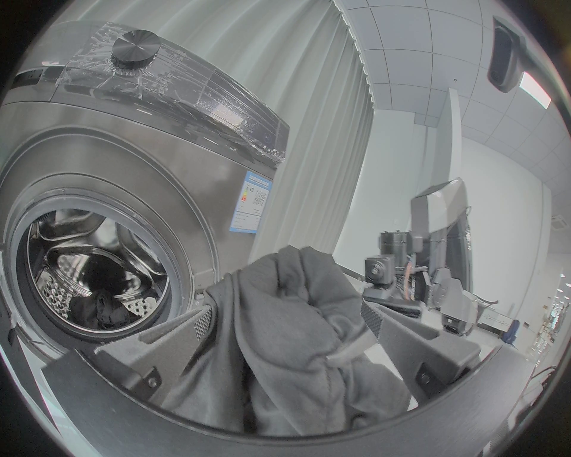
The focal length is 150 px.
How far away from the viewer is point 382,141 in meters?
1.976

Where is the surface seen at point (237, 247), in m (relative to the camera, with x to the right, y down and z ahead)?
(-0.091, 0.039, 0.291)

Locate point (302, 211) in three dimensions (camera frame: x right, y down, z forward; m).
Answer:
(0.142, -0.139, 1.268)

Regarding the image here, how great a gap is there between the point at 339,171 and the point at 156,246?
1.707 m

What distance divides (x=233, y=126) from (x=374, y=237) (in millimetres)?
2337

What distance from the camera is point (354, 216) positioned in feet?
7.250

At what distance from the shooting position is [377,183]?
2036 millimetres

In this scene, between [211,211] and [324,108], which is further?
[324,108]

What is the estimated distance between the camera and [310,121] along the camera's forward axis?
0.944 m

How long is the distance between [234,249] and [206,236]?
66mm

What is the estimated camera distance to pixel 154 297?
1.378 ft

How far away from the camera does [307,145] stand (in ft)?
3.359

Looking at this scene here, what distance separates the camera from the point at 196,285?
251 mm

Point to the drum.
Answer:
(90, 267)

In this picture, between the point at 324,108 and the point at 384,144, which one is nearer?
the point at 324,108

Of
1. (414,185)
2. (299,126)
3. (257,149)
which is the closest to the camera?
(257,149)

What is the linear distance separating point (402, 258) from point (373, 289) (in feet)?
0.246

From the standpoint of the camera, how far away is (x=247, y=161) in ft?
0.796
